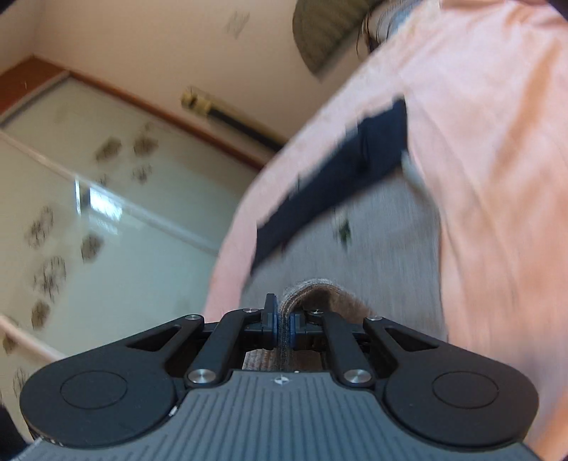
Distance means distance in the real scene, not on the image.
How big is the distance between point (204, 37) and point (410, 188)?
144.0 cm

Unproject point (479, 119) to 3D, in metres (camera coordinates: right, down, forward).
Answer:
(0.195, -0.116, 0.186)

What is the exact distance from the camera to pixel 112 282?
0.880 metres

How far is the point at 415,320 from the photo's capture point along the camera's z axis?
18.6 centimetres

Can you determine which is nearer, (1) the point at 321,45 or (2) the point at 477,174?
(2) the point at 477,174

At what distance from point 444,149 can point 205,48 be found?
56.91 inches

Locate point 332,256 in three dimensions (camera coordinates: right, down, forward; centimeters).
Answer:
(6.7, 2.4, 33.7)

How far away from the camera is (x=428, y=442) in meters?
0.032

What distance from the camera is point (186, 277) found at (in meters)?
1.077

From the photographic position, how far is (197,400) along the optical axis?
0.049 metres

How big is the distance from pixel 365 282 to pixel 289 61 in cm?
132.1

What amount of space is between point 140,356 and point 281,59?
57.66 inches

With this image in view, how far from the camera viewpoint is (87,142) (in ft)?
3.591

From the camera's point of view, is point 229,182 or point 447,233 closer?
point 447,233

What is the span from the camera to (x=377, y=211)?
0.294 m

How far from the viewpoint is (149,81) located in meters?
1.293

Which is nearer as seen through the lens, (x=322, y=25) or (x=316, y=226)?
(x=316, y=226)

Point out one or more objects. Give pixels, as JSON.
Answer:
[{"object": "ribbed hem", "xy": [320, 287]}]
